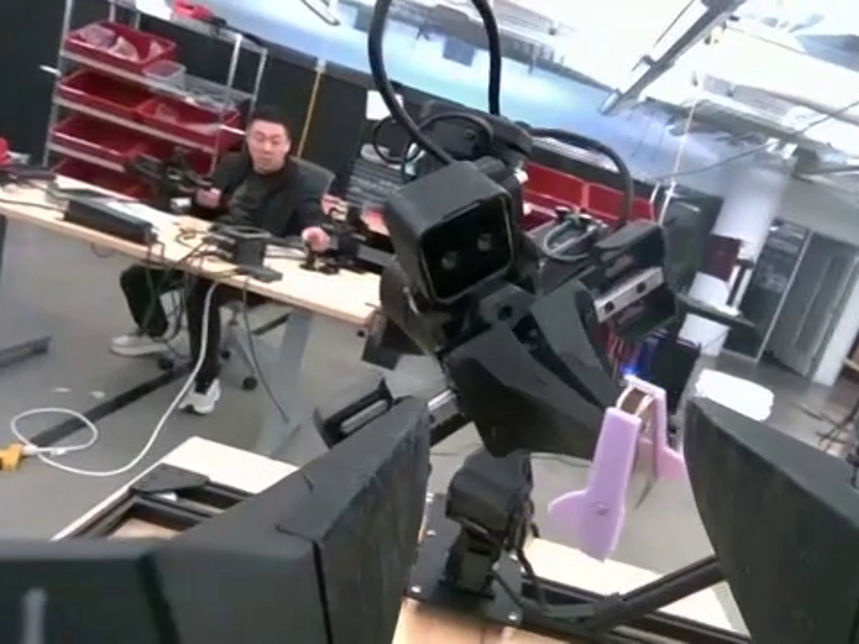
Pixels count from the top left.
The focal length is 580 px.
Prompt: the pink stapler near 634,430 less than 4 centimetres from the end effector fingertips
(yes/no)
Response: No.

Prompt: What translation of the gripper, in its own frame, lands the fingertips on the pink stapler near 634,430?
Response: Right: 2.4 centimetres, down: 2.6 centimetres, forward: 4.5 centimetres.

